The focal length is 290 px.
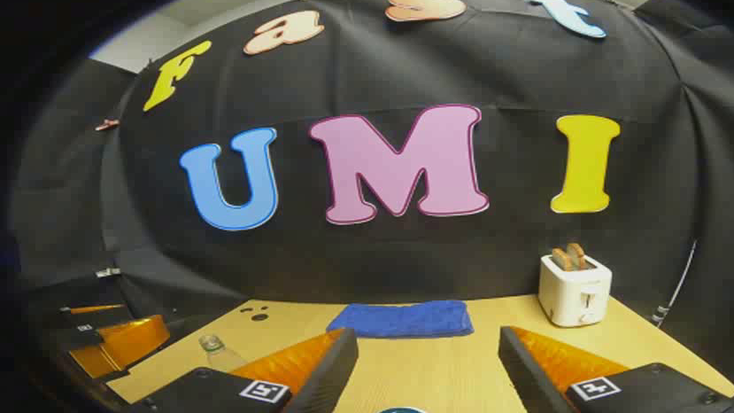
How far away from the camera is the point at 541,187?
60.2 cm

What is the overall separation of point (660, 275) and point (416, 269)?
800 millimetres

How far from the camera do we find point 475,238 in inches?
26.47

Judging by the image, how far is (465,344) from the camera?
1.759ft

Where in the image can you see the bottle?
(215,349)

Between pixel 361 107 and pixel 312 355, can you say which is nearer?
pixel 312 355

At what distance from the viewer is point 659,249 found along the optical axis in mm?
493

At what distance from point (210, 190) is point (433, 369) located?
0.821 meters

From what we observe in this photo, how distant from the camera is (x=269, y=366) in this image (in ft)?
0.322

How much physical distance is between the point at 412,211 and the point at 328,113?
1.180 feet

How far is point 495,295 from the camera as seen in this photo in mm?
705

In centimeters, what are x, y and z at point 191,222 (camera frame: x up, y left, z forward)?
(-4.2, 60.5, 83.2)

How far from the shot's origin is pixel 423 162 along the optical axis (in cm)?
66.6

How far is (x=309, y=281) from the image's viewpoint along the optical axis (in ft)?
2.609

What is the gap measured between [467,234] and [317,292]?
47.1cm

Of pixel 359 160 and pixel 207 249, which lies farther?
pixel 207 249

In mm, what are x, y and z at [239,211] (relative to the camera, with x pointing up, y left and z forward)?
(-9, 381, 782)

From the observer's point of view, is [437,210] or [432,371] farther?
[437,210]
